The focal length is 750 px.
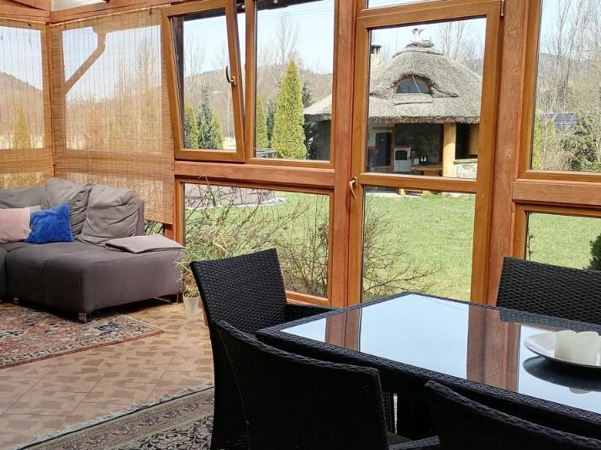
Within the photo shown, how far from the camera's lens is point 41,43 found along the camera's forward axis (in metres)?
7.19

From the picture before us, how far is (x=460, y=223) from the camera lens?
467 cm

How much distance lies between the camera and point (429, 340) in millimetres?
2403

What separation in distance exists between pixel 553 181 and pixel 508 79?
61cm

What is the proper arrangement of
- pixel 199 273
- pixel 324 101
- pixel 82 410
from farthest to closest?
pixel 324 101
pixel 82 410
pixel 199 273

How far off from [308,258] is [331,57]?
4.73ft

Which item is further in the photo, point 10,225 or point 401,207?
point 10,225

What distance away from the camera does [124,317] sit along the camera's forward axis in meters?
5.58

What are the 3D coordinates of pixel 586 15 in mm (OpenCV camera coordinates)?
(1480, -1093, 4094)

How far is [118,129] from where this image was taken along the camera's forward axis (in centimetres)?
663

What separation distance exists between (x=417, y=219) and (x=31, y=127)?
4.19m

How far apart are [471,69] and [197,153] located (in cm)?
246

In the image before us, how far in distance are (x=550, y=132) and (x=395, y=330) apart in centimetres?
222

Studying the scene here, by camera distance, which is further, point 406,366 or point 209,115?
point 209,115

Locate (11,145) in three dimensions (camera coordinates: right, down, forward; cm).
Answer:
(-279, -77, 703)

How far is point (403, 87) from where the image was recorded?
4.85 m

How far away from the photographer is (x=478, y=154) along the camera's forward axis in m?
4.50

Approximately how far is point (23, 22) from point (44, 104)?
0.80m

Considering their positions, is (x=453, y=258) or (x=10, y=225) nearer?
(x=453, y=258)

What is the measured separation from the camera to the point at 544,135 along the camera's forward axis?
169 inches

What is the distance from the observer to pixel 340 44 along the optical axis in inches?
199

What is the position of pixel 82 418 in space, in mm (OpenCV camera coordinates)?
(-1067, 951, 3591)

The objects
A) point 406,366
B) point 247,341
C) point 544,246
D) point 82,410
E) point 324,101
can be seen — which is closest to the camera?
point 247,341
